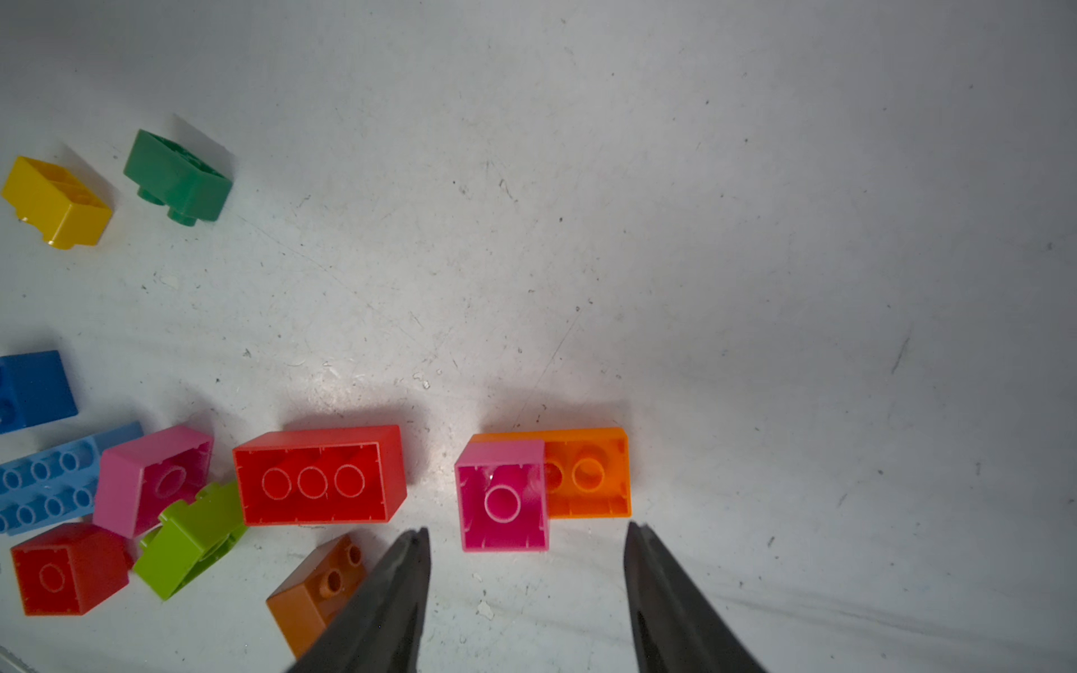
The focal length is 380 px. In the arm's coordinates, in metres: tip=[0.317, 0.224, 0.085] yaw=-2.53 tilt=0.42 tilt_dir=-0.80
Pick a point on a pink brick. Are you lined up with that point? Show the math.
Pink brick: at (499, 468)
Spot straight below the gripper: (534, 484)
Gap right in the image ≈ -0.014 m
Gap up in the image ≈ 0.003 m
Image right, in the arm's axes = (cos(yaw), sin(yaw)) = (cos(-2.53), sin(-2.53)) = (-0.819, -0.574)
Image up, in the arm's axes = (-sin(yaw), cos(yaw)) = (0.574, -0.819)
Move = gap right × image right + gap up × image up = -0.014 × (-0.819, -0.574) + 0.003 × (0.574, -0.819) = (0.013, 0.006) m
Target = tip + move = (0.317, 0.224) + (0.013, 0.006) = (0.330, 0.230) m
Distance to move = √(0.013² + 0.006²) = 0.014 m
Lined up (within 0.02 m)? 0.014 < 0.02, so yes
